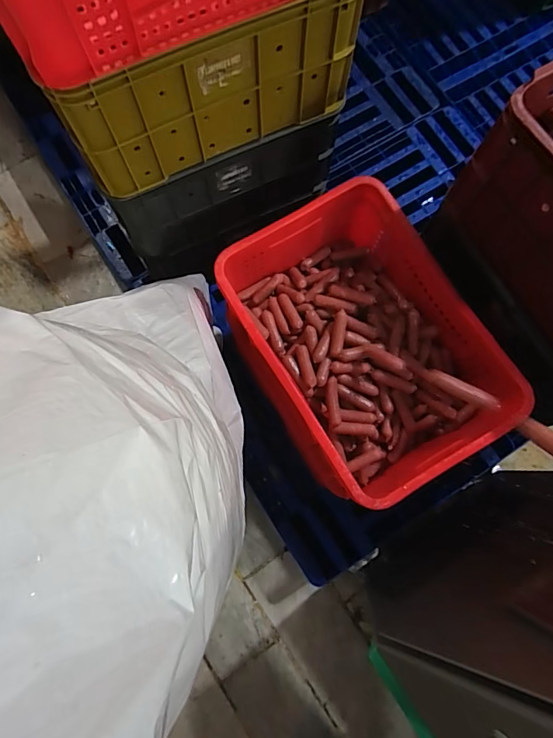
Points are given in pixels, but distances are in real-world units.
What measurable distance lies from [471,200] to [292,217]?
0.310 m

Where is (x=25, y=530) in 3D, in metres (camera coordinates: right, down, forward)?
(-0.113, 0.072, 0.201)

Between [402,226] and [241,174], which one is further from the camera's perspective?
[241,174]

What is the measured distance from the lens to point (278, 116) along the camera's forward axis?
81.6 cm

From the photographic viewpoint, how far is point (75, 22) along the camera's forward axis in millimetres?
528

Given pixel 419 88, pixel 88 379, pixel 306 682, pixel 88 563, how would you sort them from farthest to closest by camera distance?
pixel 419 88 > pixel 306 682 > pixel 88 379 > pixel 88 563

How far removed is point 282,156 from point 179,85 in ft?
1.008

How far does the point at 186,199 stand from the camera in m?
0.895

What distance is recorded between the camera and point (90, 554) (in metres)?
0.221

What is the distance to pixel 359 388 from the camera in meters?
0.851

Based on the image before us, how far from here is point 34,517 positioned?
0.205 meters

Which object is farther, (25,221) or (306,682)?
(25,221)

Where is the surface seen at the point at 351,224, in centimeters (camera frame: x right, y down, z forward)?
(14.8, -28.5, 87.9)

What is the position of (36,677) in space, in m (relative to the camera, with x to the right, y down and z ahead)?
(-0.094, 0.121, 0.176)

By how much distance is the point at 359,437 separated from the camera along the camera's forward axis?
2.921 ft

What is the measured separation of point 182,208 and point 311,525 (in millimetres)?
855

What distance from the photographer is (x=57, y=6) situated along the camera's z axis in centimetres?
50.6

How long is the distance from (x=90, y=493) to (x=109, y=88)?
1.949ft

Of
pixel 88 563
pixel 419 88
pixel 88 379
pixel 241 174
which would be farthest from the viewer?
pixel 419 88

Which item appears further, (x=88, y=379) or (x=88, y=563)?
(x=88, y=379)

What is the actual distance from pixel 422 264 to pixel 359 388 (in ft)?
0.848

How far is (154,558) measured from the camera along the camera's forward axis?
244 millimetres

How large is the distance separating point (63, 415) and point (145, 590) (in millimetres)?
102
